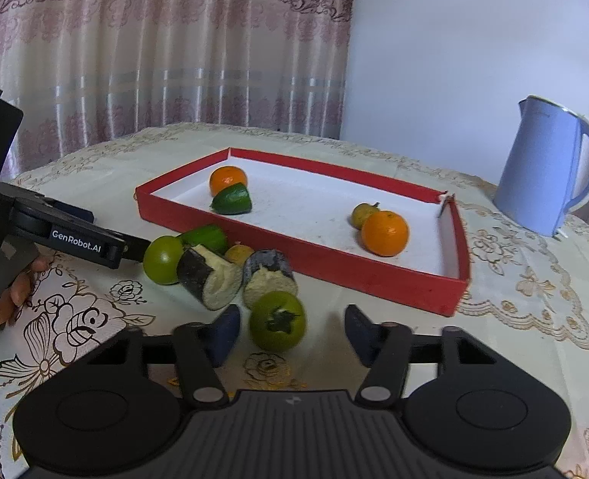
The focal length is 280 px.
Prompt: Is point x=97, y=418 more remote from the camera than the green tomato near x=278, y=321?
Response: No

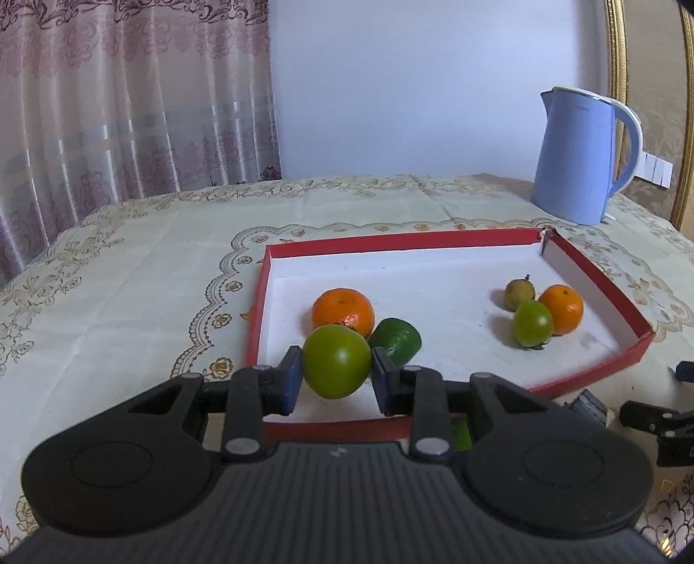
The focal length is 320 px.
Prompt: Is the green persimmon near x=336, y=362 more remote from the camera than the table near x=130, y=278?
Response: No

